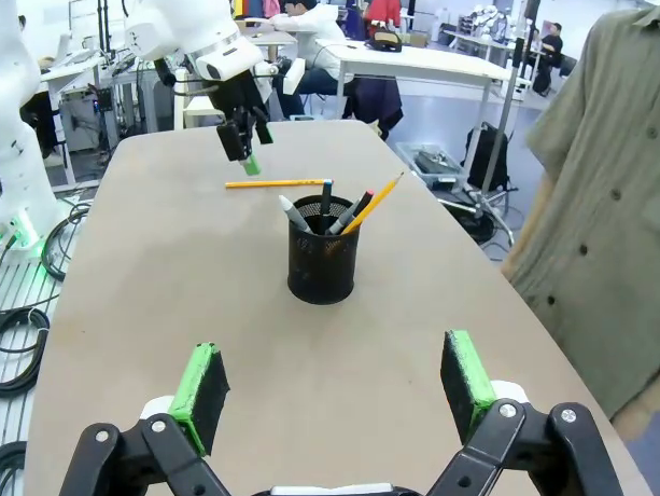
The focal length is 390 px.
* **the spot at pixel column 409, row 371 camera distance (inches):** 15.0
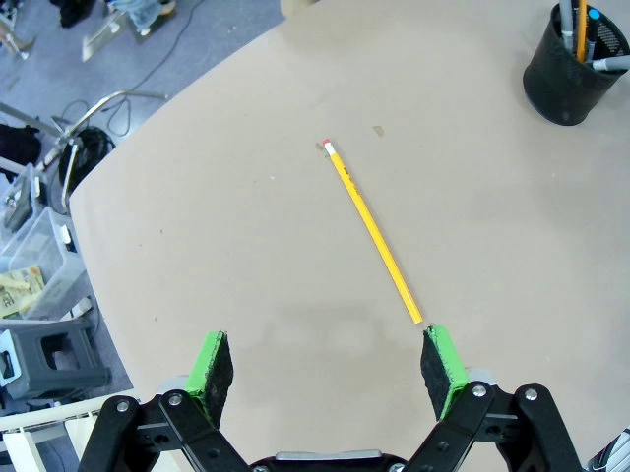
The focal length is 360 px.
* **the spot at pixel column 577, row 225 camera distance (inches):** 10.5
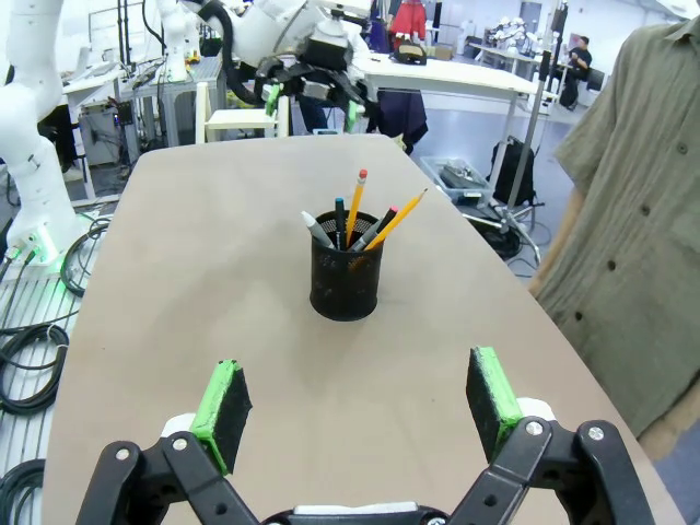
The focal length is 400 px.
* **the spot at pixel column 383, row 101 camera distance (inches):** 110.9
